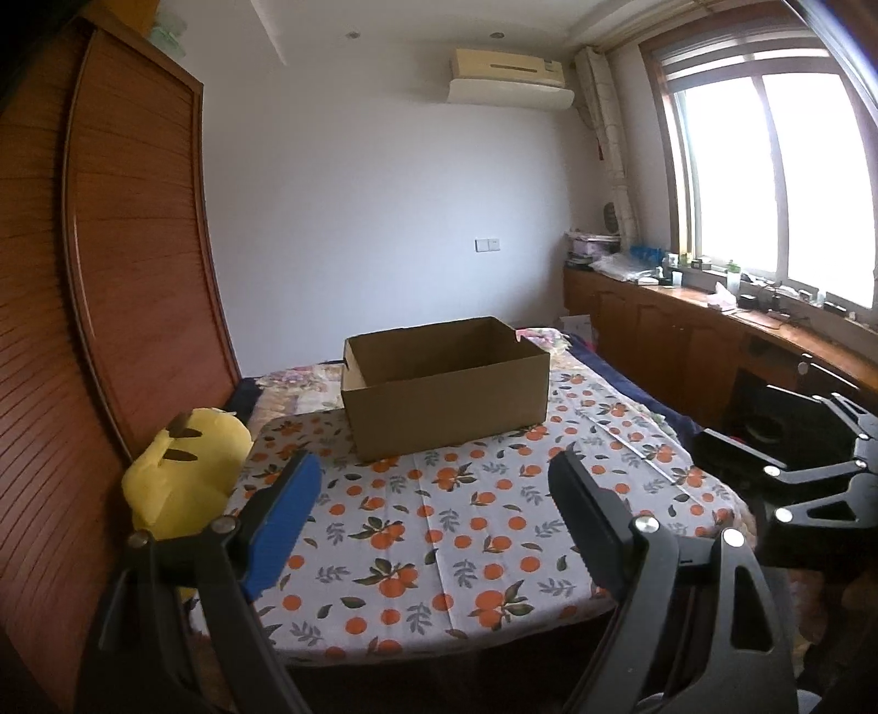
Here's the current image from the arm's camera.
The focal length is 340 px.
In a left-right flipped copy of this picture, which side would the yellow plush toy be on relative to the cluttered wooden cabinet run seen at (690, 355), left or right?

right

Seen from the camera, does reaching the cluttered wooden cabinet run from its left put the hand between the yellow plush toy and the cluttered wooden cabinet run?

yes

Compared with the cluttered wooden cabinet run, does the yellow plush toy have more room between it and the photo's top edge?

yes

